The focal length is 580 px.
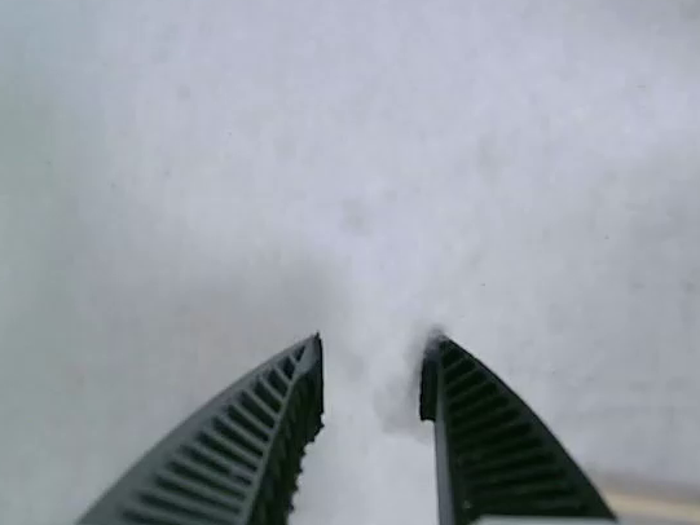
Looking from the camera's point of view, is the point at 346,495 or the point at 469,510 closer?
the point at 469,510

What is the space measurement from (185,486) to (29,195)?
13.3 centimetres

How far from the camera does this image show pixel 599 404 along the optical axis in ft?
0.523

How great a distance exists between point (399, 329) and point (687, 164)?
0.316 feet

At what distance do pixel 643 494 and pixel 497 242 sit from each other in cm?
7.7

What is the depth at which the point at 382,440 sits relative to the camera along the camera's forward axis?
0.162 m

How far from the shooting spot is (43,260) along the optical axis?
0.583ft

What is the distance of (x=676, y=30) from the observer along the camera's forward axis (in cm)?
17.6

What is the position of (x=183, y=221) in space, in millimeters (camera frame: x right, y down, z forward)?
(-50, -12, 177)

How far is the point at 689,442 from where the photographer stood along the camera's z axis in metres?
0.156

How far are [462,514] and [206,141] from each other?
0.447 feet

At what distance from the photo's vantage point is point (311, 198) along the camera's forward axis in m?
0.175

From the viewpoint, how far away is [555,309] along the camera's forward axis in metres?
0.165

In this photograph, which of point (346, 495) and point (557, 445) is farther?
point (346, 495)

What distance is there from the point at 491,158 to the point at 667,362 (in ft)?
0.245

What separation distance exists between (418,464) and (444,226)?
6.7cm

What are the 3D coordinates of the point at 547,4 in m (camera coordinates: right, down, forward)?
(0.062, -0.080, 0.181)

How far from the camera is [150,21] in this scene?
0.619 ft

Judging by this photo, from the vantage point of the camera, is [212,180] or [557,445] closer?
[557,445]

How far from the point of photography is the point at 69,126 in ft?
0.606

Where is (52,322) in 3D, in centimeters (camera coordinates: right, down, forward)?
(-8.8, 1.8, 17.4)
